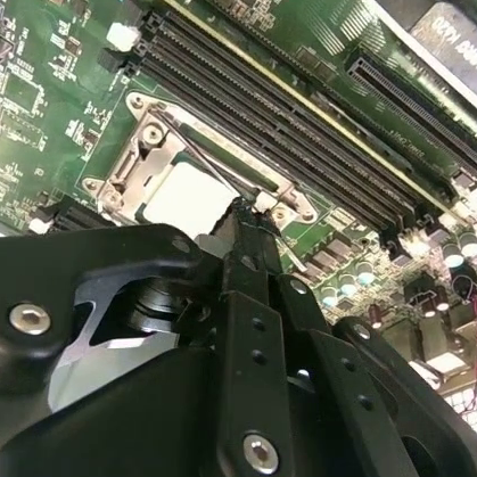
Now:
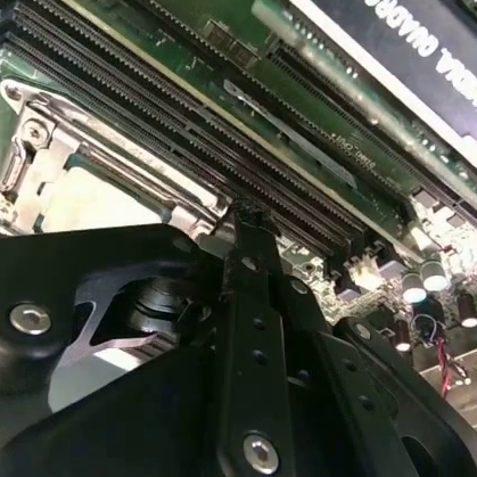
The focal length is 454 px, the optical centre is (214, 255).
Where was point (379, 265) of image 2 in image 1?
[428, 234]
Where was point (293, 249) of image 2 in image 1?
[352, 226]
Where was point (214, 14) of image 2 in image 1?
[305, 42]
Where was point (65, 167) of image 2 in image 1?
[172, 163]
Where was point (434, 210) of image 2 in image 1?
[470, 189]
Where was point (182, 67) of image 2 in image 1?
[292, 83]
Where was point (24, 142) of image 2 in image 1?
[140, 143]
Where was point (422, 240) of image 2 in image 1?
[464, 212]
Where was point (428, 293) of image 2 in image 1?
[465, 258]
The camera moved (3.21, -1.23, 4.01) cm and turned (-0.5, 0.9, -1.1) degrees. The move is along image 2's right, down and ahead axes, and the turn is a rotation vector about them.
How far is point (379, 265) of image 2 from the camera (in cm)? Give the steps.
Same point in image 1: (428, 234)
Lens distortion: small
Without the rotation = (428, 234) rotated by (0.5, -0.9, 1.1) degrees = (420, 234)
Shift in x = 420 - 379 = 41 px
Pixels from centre = 420 - 214 = 206 px
Depth = (focal length * move right - pixels from centre * move ahead) / shift = (454 * 3.21 - 206 * 4.01) / 41 = (1457.34 - 826.06) / 41 = 631.28 / 41 = 15.4 cm
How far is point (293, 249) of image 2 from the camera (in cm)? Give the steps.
Same point in image 1: (352, 226)
Lens distortion: small
Without the rotation = (352, 226) rotated by (0.5, -0.9, 1.1) degrees = (345, 225)
Shift in x = 345 - 293 = 52 px
Pixels from centre = 345 - 214 = 131 px
Depth = (focal length * move right - pixels from centre * move ahead) / shift = (454 * 3.21 - 131 * 4.01) / 52 = (1457.34 - 525.31) / 52 = 932.03 / 52 = 17.9 cm
